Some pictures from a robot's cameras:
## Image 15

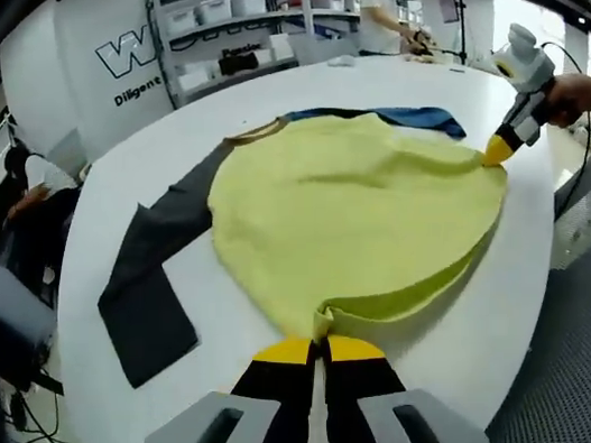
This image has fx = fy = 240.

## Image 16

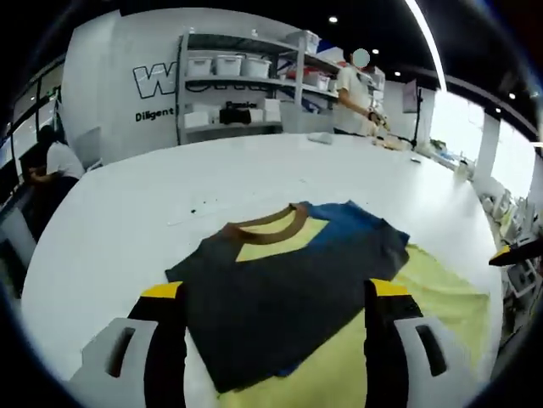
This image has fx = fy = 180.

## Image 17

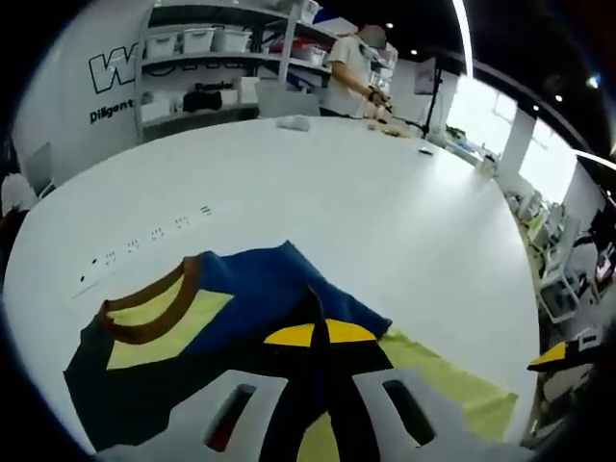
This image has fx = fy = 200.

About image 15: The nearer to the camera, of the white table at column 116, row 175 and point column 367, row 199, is point column 367, row 199.
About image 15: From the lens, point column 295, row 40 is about 1.719 metres away.
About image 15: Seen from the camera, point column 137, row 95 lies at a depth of 1.768 metres.
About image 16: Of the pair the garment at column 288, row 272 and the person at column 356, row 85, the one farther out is the person.
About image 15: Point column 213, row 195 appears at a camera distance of 0.283 metres.
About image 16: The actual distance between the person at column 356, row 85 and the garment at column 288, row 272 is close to 1.699 metres.
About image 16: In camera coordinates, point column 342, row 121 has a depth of 1.404 metres.
